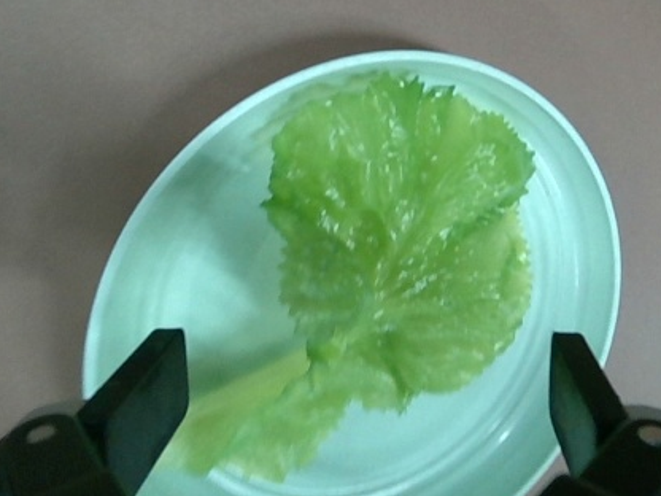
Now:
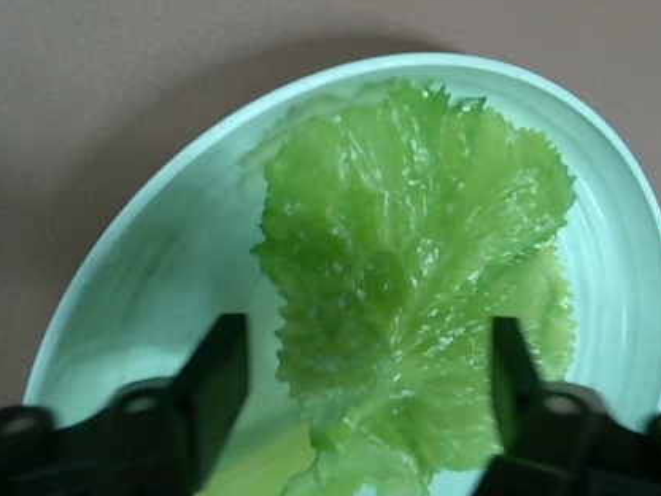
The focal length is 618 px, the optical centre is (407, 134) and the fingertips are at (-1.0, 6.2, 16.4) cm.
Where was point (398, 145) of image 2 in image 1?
[378, 124]
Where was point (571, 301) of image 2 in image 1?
[528, 256]
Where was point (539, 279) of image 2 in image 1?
[502, 237]
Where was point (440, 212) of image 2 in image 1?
[416, 179]
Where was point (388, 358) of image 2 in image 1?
[370, 294]
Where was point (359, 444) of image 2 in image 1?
[348, 364]
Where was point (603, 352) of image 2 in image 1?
[558, 300]
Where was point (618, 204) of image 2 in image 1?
[571, 177]
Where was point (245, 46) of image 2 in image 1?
[257, 44]
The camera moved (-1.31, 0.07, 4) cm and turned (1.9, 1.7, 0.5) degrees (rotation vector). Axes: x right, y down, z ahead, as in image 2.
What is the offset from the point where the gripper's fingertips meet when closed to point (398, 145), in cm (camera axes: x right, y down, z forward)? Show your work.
In image 1: (378, 124)
Lens distortion: small
Without the rotation = (378, 124) rotated by (-1.9, -1.7, -0.5) degrees = (360, 145)
Parallax in x = 360 - 398 = -38 px
Pixels from centre = 360 - 407 = -47 px
Depth = (focal length * move right - pixels from centre * move ahead) / parallax = (618 * (-1.31) - (-47) * 4) / (-38) = (-809.58 - (-188)) / (-38) = -621.58 / (-38) = 16.4 cm
Right of the camera = (x - centre x) * depth / focal length = (398 - 407) * 16.4 / 618 = -0.2 cm
Down from the camera = (y - centre y) * depth / focal length = (145 - 134) * 16.4 / 618 = 0.3 cm
Offset = (right, down, depth) - fingertips = (-0.2, 0.3, 16.4) - (-1.0, 6.2, 16.4) = (0.8, -5.9, 0.0) cm
Would the fingertips close on that exact spot? no
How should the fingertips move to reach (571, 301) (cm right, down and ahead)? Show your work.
In image 1: (528, 256)
Lens distortion: small
Without the rotation = (528, 256) rotated by (-1.9, -1.7, -0.5) degrees = (511, 276)
Parallax in x = 511 - 571 = -60 px
Pixels from centre = 511 - 407 = 104 px
Depth = (focal length * move right - pixels from centre * move ahead) / parallax = (618 * (-1.31) - 104 * 4) / (-60) = (-809.58 - 416) / (-60) = -1225.58 / (-60) = 20.4 cm
Right of the camera = (x - centre x) * depth / focal length = (571 - 407) * 20.4 / 618 = 5.4 cm
Down from the camera = (y - centre y) * depth / focal length = (301 - 134) * 20.4 / 618 = 5.5 cm
Offset = (right, down, depth) - fingertips = (5.4, 5.5, 20.4) - (-1.0, 6.2, 16.4) = (6.4, -0.7, 4.0) cm
Would the fingertips close on that exact spot? no
